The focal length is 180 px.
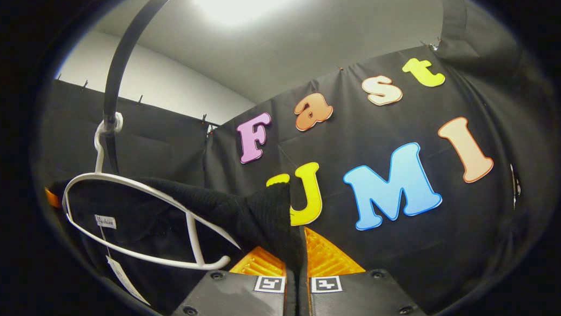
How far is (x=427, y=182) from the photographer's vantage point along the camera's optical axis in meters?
0.45

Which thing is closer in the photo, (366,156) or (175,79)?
(366,156)

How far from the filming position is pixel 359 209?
58.7 cm

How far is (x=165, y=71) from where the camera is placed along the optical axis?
5.151ft

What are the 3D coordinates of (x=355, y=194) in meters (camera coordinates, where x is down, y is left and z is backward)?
(0.164, -0.290, -0.617)

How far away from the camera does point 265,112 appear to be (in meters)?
1.11

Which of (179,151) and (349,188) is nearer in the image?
(349,188)

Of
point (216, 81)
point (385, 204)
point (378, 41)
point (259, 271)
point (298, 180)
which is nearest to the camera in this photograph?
point (259, 271)

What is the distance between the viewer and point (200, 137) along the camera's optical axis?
50.39 inches

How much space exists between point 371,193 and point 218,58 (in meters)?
2.20

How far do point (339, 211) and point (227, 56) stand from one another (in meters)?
2.13

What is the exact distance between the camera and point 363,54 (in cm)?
163.5

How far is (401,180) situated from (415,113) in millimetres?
335

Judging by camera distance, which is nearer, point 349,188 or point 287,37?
point 349,188

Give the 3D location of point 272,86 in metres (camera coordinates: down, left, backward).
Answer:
(-1.174, 0.142, -2.323)

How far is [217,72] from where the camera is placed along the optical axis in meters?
1.94

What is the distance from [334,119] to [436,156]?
0.51 metres

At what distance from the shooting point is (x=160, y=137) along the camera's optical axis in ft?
3.76

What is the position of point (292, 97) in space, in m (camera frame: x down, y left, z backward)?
(-0.429, -0.067, -1.028)

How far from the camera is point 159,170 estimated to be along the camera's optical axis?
114.0cm

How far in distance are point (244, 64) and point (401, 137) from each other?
2022 millimetres

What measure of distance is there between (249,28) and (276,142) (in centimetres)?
151.4

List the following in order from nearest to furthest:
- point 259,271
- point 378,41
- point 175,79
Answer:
point 259,271, point 378,41, point 175,79
